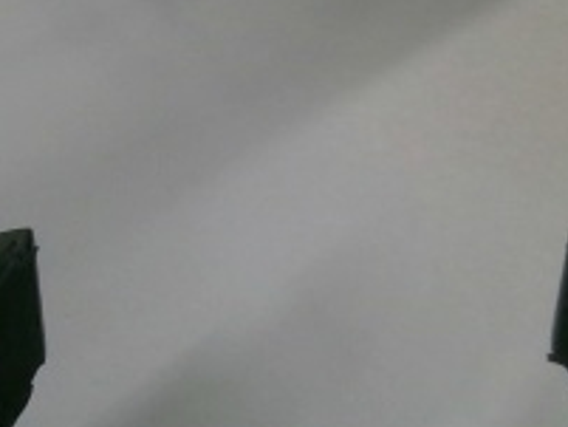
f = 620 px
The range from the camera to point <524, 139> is 8 in.
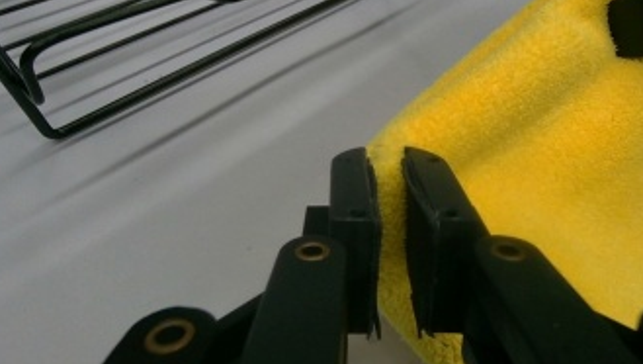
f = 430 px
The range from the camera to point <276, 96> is 8 in.
